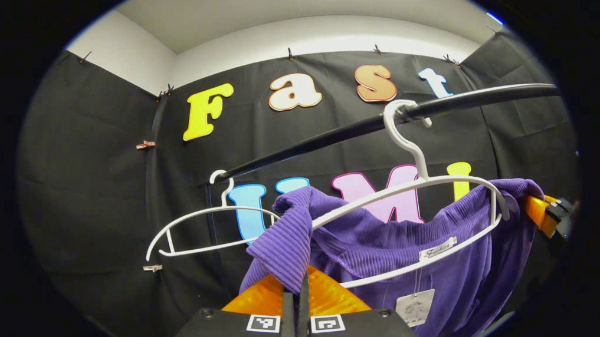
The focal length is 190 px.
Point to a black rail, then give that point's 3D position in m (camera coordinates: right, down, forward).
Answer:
(332, 135), at (0.039, -0.046, 0.222)

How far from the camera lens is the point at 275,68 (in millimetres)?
848

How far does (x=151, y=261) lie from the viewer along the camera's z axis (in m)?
0.61

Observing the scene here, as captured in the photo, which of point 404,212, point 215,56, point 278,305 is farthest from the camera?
point 215,56

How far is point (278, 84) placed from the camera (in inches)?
32.21

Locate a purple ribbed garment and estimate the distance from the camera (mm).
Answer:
(390, 247), 159 mm

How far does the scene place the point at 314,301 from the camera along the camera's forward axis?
0.257 ft

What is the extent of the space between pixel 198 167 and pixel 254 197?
1.053ft

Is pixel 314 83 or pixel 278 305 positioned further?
pixel 314 83

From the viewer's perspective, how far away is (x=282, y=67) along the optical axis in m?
0.85

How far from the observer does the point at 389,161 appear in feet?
2.23

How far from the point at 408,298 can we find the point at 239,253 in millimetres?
692

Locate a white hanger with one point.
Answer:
(423, 180)

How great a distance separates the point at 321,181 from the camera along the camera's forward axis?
70.0 cm

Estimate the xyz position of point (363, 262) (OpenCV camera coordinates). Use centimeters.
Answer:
(6.0, 9.8, 14.7)

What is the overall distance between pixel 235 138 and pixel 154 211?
59.6 centimetres

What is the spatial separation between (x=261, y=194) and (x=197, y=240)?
40.5cm

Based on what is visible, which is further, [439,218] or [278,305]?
[439,218]

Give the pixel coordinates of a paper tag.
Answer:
[414, 307]

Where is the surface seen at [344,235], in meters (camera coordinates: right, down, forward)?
(0.044, 0.076, 0.172)

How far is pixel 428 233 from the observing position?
157 mm
